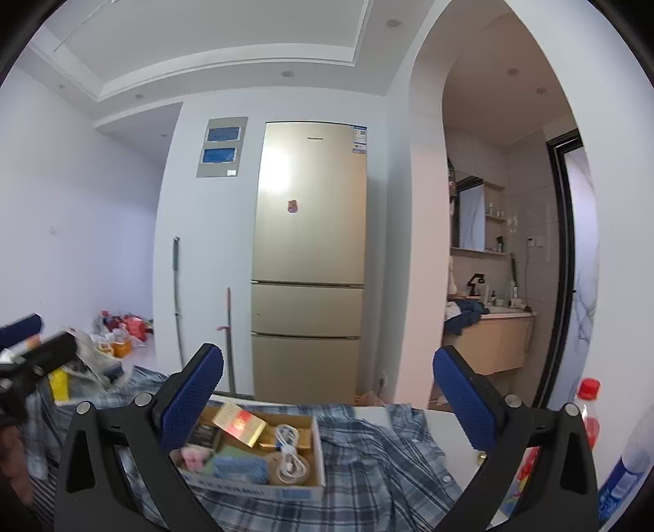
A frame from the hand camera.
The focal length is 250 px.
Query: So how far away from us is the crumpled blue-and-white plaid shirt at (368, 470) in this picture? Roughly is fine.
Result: 1 ft
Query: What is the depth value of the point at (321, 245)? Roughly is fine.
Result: 4 ft
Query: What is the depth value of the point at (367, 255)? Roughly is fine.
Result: 6 ft
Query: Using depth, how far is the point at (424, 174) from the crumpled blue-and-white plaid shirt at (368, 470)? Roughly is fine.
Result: 5 ft
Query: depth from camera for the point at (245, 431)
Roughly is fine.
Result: 1 ft
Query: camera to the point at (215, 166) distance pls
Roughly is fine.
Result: 5 ft
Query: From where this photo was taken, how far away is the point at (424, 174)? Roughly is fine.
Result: 4 ft
